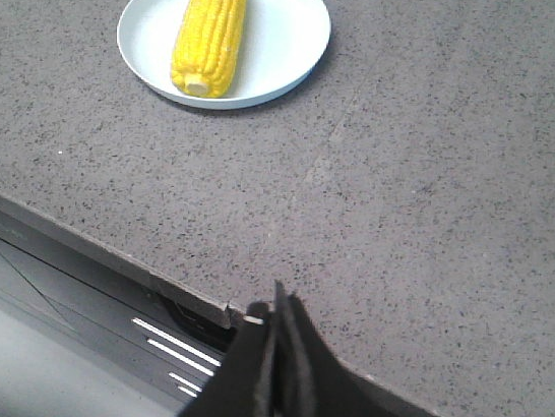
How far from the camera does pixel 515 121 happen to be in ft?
1.34

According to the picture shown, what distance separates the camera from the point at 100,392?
109.0 centimetres

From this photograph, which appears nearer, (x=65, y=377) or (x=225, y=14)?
(x=225, y=14)

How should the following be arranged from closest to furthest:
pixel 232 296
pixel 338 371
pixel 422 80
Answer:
pixel 338 371
pixel 232 296
pixel 422 80

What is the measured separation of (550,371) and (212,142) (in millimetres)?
273

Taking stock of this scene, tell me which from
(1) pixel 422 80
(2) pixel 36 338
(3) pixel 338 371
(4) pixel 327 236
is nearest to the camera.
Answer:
(3) pixel 338 371

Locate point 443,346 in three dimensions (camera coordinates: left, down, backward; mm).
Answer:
(-100, 83, -308)

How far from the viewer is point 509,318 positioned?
1.044ft

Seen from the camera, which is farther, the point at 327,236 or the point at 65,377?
the point at 65,377

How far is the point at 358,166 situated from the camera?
14.99 inches

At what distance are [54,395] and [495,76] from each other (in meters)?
1.07

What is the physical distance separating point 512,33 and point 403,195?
220mm

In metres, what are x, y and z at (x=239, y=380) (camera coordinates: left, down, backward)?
(0.006, 0.027, -0.080)

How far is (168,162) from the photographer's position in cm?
38.1

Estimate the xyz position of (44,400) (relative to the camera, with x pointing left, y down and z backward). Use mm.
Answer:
(501, 411, -1082)

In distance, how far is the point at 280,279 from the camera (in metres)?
0.33

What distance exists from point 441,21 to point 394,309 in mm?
296

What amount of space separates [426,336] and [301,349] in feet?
0.80

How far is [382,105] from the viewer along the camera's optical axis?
415 mm

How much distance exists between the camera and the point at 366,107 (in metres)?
0.41

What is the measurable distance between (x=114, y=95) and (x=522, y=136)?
33.2 centimetres

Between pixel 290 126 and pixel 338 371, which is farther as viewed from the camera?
pixel 290 126

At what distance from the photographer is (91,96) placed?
416 mm
